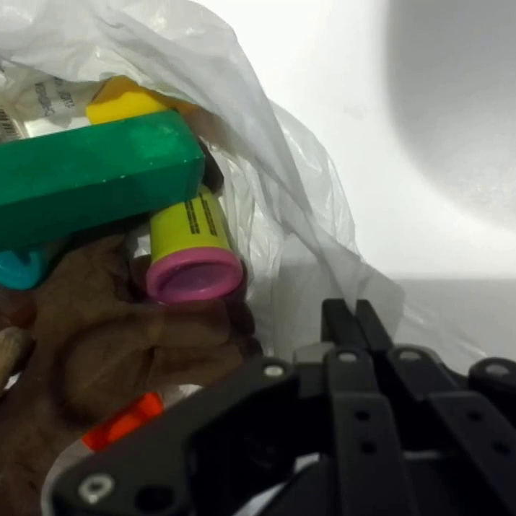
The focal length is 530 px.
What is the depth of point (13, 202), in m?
0.22
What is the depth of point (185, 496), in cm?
8.9
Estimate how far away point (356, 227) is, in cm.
32.3
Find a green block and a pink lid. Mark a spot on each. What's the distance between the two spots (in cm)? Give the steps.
Green block: at (52, 185), depth ≈ 22.6 cm
Pink lid: at (196, 275), depth ≈ 27.6 cm
Difference in the image plane ≈ 6.9 cm
Depth difference = 27.6 − 22.6 = 5.0 cm
Distance = √(difference in the image plane² + depth difference²) = √(6.9² + 5.0²) = 8.5 cm
